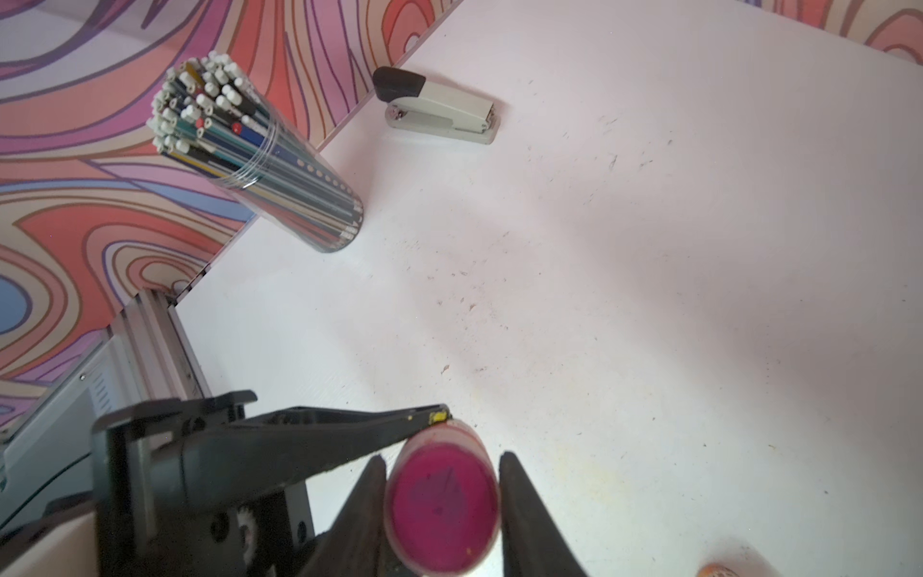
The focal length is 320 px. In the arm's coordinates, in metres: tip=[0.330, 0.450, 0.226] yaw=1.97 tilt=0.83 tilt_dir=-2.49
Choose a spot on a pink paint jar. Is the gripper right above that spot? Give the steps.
Pink paint jar: at (443, 515)
Spot straight below the gripper: (448, 472)
Error right in the image ≈ 0.002 m
Error up in the image ≈ -0.008 m
Image right, in the arm's axes = (cos(yaw), sin(yaw)) = (cos(1.97), sin(1.97)) = (-0.389, 0.921)
Image up, in the arm's axes = (-sin(yaw), cos(yaw)) = (-0.921, -0.389)
Move = error right × image right + error up × image up = 0.002 × (-0.389, 0.921) + (-0.008) × (-0.921, -0.389) = (0.007, 0.005) m
Target = tip + move = (0.330, 0.450) + (0.007, 0.005) = (0.337, 0.455) m
Distance to move = √(0.007² + 0.005²) = 0.009 m
Lined up (within 0.02 m)? 0.009 < 0.02, so yes
